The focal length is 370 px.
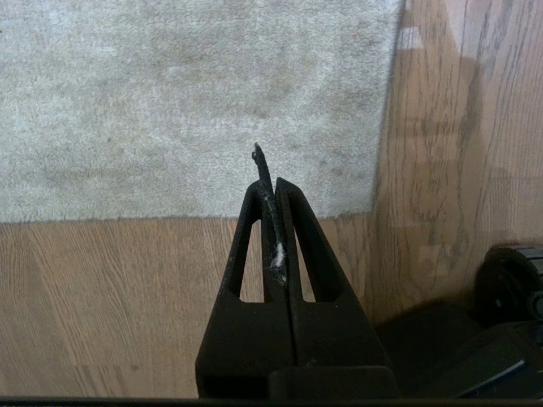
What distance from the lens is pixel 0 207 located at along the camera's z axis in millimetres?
471

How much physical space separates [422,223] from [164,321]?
16.28 inches

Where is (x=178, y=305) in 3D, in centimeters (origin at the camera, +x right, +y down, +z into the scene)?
(-14.6, 15.8, 55.7)

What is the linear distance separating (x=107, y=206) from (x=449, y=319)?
1.649 ft

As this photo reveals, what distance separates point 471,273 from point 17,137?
0.651 meters

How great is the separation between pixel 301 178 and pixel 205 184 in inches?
4.78

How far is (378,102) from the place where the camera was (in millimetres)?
437

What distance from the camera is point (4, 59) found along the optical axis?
0.396 meters

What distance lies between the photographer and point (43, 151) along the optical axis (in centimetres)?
44.2

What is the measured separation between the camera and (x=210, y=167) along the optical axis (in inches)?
18.04

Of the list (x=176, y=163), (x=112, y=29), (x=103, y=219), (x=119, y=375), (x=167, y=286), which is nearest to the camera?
(x=112, y=29)

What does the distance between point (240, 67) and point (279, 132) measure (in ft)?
0.283

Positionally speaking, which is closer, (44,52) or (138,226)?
(44,52)

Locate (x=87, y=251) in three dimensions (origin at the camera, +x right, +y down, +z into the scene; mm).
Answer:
(-269, 69, 512)

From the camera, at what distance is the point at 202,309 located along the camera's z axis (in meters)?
0.561

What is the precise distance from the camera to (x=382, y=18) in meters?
0.397

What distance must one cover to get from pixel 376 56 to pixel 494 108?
0.167 meters

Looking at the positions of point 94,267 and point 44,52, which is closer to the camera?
point 44,52

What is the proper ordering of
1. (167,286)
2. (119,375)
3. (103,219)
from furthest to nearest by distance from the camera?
(119,375)
(167,286)
(103,219)

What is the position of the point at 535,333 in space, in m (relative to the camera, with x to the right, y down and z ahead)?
(0.289, 0.143, 0.424)

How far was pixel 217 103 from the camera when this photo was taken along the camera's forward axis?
1.406 ft

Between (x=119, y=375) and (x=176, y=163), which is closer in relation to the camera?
(x=176, y=163)

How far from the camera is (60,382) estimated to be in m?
0.614
